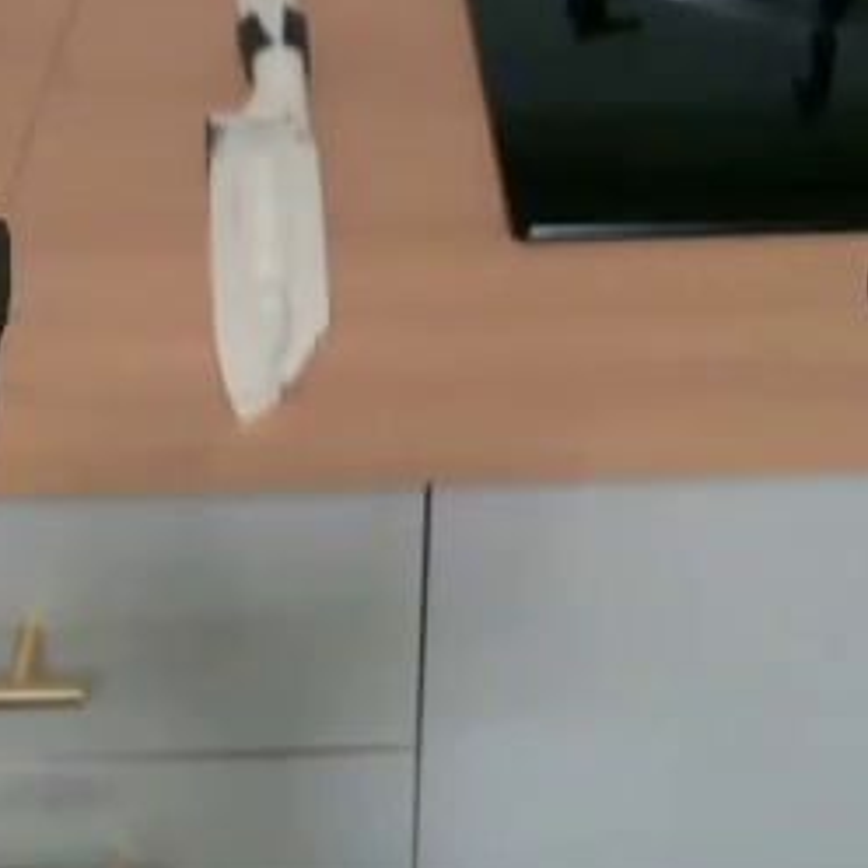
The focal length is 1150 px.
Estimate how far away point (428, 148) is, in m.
0.420
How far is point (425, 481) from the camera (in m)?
0.337
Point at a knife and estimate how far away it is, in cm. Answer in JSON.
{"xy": [264, 232], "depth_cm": 37.6}
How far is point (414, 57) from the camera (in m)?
0.460
